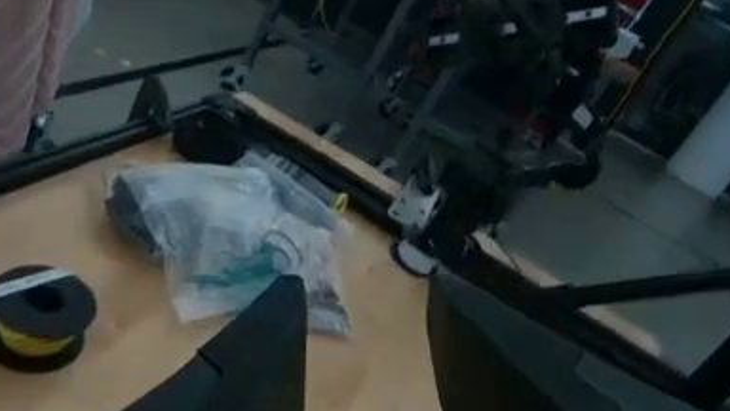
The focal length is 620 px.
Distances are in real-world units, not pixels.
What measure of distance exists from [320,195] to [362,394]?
0.298 metres

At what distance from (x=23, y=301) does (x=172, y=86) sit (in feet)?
8.568

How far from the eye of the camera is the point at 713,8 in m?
5.305

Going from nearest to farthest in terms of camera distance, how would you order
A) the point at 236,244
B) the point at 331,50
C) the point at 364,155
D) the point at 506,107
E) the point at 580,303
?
1. the point at 236,244
2. the point at 506,107
3. the point at 580,303
4. the point at 364,155
5. the point at 331,50

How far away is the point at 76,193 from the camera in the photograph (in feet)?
1.823

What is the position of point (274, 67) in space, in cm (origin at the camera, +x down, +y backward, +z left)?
(-83.0, -366.4, 54.9)

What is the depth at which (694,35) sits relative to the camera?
5.378m

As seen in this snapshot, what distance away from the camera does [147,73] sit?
2.816 meters

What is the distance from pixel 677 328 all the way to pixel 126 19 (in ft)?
10.901

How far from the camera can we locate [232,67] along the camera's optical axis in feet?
10.797

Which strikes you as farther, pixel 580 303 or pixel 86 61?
pixel 86 61

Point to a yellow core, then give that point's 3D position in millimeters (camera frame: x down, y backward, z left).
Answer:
(37, 345), at (87, -369, 205)

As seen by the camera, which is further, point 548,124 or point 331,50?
point 331,50

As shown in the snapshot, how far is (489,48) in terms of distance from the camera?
614 millimetres

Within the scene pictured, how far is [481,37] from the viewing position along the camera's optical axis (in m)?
0.604

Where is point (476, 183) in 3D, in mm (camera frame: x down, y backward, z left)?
(-27, -763, -134)

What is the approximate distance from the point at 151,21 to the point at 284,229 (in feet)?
10.629

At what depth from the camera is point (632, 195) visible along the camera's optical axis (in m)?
4.904
